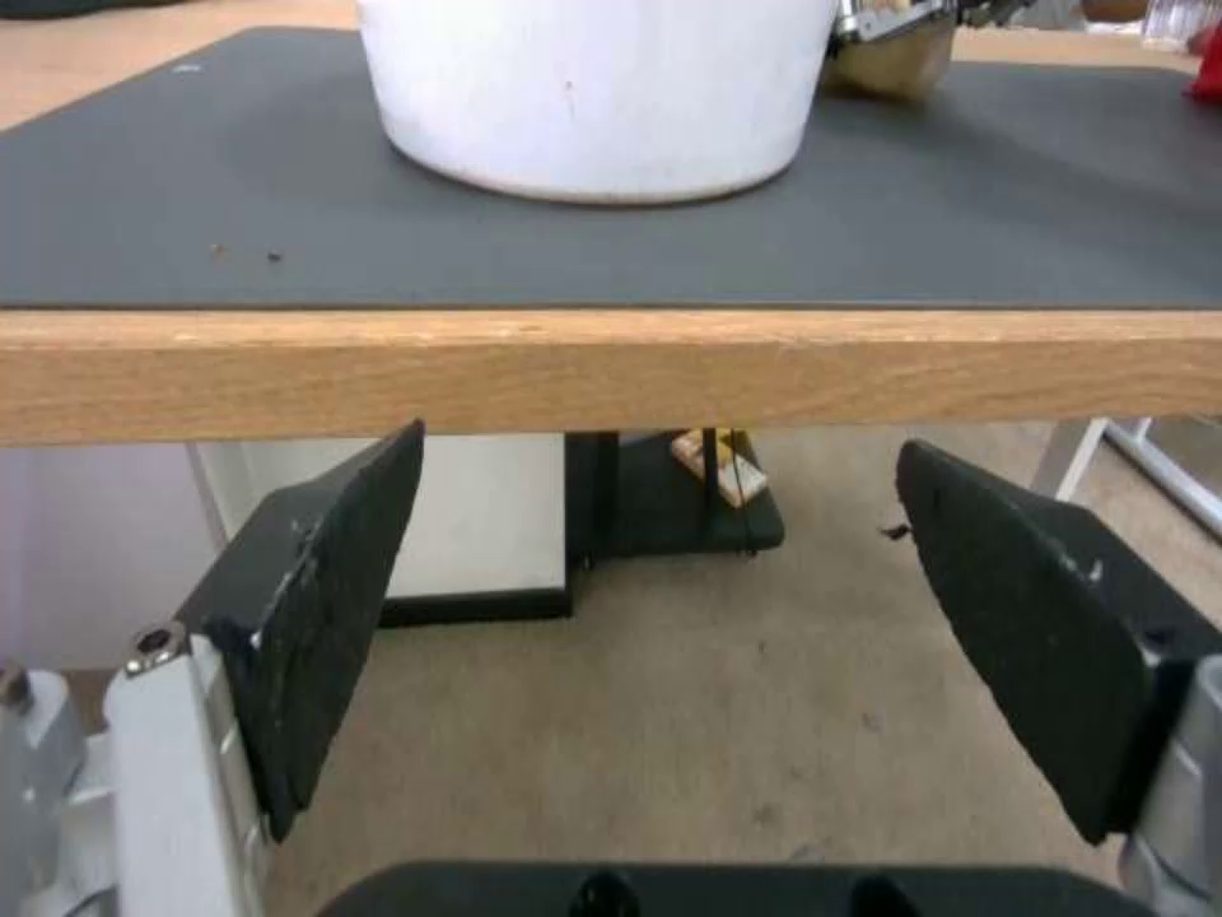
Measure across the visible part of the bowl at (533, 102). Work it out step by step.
True size ≈ 17.7 cm
Endpoints: (377, 102), (812, 102)
Apparent size = 812 − 377 = 435 px
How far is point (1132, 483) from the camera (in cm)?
147.8
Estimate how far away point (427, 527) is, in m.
1.06
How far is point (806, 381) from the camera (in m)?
0.19
